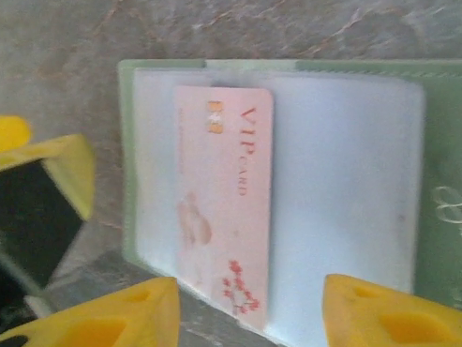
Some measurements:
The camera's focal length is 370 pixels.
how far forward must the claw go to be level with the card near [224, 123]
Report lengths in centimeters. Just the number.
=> 6.2
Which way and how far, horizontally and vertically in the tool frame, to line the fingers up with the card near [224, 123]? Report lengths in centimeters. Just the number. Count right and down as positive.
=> [-0.9, -2.2]
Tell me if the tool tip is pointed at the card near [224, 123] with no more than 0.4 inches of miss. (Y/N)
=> N
